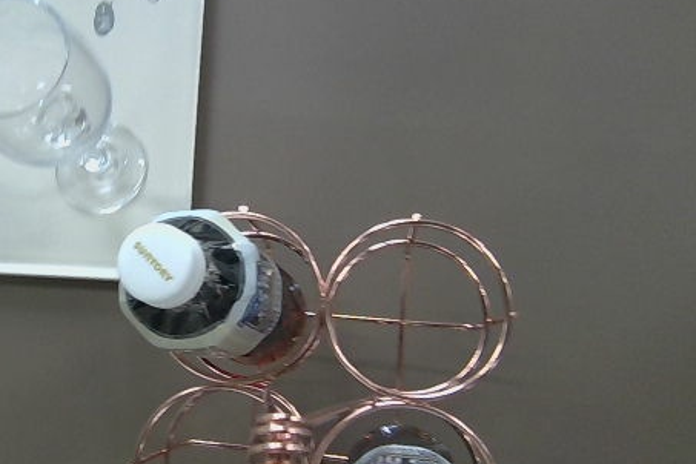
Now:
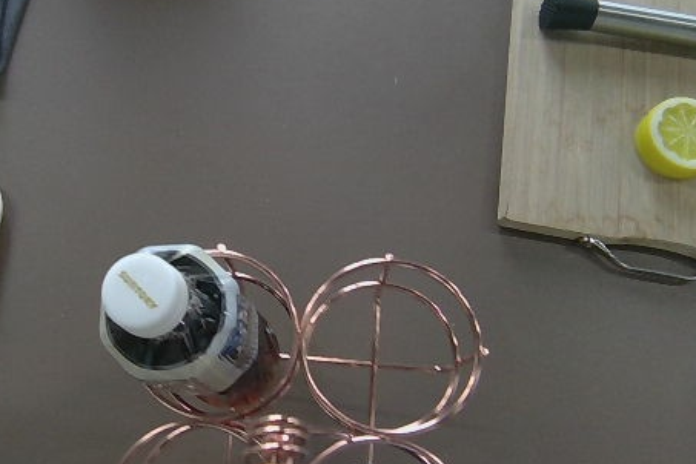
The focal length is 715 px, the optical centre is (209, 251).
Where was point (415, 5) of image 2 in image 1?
out of view
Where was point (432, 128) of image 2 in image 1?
out of view
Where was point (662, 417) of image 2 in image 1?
out of view
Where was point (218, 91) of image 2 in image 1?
out of view
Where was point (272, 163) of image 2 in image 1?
out of view
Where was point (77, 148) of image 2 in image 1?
out of view
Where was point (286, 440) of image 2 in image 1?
moved
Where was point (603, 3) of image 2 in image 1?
out of view
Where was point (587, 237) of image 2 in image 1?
out of view
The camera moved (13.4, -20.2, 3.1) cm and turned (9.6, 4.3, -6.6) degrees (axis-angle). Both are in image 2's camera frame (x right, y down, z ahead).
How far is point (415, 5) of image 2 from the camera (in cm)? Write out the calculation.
In image 1: out of view, so can't triangulate
Estimated depth ≈ 59.9 cm
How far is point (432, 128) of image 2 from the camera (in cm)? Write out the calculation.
In image 1: out of view, so can't triangulate
Estimated depth ≈ 56.8 cm
